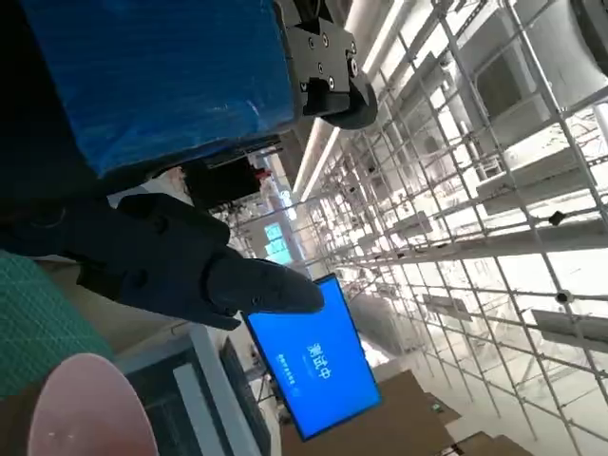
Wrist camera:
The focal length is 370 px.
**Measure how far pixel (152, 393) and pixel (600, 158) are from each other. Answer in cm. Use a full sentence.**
The Euclidean distance from pixel (152, 393) to pixel (600, 158) measures 277.6 cm.

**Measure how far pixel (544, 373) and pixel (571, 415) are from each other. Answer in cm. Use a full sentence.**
The Euclidean distance from pixel (544, 373) to pixel (571, 415) measures 36.7 cm.

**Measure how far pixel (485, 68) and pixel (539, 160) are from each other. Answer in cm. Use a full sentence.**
The Euclidean distance from pixel (485, 68) to pixel (539, 160) measures 79.9 cm.

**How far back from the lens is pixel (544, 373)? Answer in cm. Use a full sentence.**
The estimated depth of pixel (544, 373) from the camera is 340.4 cm.

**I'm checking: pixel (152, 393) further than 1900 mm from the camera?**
No.

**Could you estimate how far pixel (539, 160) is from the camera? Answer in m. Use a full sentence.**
From the lens, pixel (539, 160) is about 2.697 m away.

